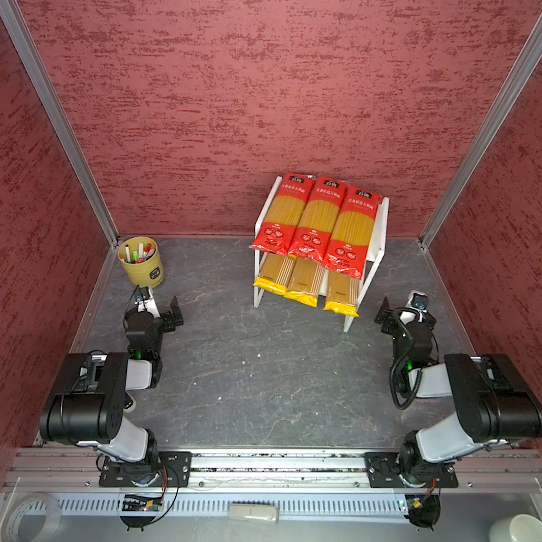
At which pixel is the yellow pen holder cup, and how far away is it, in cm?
(140, 258), 102.8 cm
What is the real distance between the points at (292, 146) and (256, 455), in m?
0.84
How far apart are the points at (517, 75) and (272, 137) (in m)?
0.62
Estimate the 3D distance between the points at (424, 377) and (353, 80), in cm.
72.5
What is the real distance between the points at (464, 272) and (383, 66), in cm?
67.8
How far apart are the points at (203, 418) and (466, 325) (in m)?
0.87
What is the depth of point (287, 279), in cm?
88.8
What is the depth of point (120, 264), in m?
0.98
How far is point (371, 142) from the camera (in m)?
0.96
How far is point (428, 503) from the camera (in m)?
0.73
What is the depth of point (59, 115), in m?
0.89
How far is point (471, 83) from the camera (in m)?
0.85
